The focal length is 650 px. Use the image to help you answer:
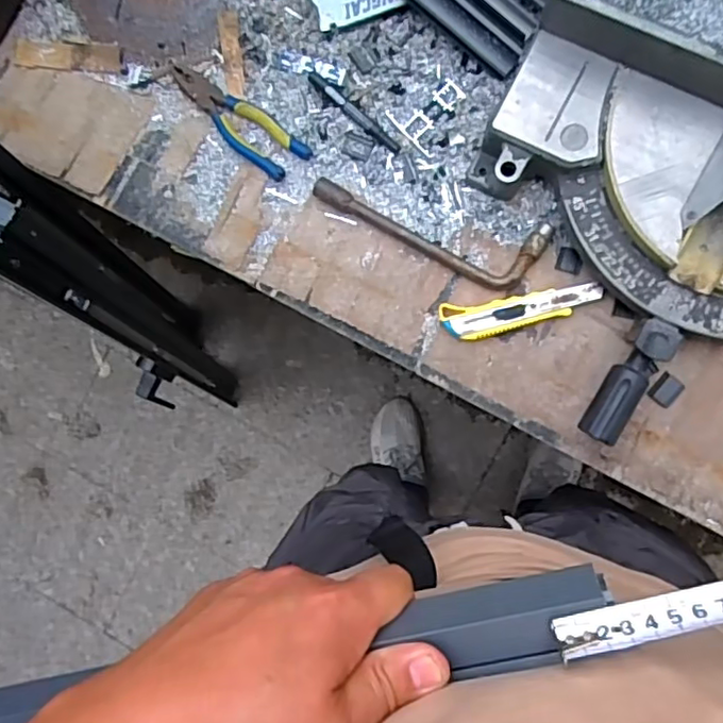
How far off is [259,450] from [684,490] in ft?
3.145

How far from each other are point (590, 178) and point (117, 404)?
3.919ft

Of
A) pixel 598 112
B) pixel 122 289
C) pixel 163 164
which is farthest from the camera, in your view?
pixel 122 289

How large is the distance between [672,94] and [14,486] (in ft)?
4.891

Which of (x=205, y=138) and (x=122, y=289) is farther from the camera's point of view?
(x=122, y=289)

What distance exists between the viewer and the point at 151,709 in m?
0.246

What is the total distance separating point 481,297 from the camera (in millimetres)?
700

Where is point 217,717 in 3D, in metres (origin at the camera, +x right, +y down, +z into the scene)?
(-0.055, 0.136, 0.249)

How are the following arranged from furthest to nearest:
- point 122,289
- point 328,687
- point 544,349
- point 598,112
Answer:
point 122,289
point 544,349
point 598,112
point 328,687

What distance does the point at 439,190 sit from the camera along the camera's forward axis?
72.0 centimetres

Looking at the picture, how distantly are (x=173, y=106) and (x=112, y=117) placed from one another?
78 millimetres

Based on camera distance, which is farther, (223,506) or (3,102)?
(223,506)

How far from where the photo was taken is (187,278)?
147.4cm

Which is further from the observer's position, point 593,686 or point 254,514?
point 254,514

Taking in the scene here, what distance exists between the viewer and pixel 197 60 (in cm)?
76.9

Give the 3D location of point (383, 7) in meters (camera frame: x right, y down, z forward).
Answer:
(0.025, -0.398, 0.734)

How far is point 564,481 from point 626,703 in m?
1.044

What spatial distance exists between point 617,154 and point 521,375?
23.7 cm

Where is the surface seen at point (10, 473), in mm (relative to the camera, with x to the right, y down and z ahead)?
(-801, 256, 1486)

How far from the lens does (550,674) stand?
0.918 feet

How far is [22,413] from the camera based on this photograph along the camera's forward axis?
151.4 centimetres

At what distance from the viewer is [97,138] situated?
2.542ft

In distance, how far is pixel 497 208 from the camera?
70.8 cm
